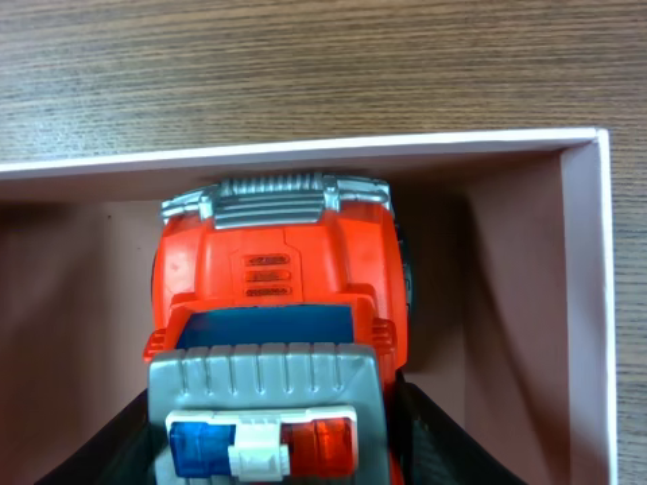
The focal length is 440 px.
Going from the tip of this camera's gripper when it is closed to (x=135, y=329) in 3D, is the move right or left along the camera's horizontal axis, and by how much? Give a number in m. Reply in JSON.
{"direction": "left", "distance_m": 0.070}

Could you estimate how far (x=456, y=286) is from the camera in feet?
0.548

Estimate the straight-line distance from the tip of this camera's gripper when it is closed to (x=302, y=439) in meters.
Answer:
0.021

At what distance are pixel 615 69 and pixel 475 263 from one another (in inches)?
3.37

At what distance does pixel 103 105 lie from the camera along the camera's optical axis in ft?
0.569

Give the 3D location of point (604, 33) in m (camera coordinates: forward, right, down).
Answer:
(0.162, 0.099, -0.074)

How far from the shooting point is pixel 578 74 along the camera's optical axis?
0.533 ft

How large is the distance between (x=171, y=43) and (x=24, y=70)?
6.6 centimetres

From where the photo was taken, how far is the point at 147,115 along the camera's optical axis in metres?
0.172

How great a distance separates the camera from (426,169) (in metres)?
0.115

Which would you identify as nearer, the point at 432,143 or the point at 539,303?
the point at 432,143

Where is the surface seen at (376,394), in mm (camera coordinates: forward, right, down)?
(78, 9, 27)

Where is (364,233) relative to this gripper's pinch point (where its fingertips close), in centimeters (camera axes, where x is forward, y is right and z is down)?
(0.5, 1.7, -3.6)

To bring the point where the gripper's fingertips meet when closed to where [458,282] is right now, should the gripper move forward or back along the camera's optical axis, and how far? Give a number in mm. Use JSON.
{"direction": "forward", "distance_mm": 72}

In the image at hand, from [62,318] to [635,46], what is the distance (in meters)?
0.241

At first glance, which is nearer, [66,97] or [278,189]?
[278,189]

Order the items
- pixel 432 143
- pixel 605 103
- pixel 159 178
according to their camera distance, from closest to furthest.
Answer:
1. pixel 432 143
2. pixel 159 178
3. pixel 605 103

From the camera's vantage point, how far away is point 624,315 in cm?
16.5

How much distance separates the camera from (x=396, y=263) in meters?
0.101

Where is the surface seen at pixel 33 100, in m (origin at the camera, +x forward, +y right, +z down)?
(0.175, -0.123, -0.061)

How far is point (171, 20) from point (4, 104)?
82mm

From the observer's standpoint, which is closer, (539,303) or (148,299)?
(539,303)

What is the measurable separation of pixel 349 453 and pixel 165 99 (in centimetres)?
15.1

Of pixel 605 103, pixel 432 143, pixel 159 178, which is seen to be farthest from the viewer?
pixel 605 103

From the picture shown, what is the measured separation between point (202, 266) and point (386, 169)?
5.1 cm

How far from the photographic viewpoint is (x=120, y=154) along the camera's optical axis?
0.569 feet

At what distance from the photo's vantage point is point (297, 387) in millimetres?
77
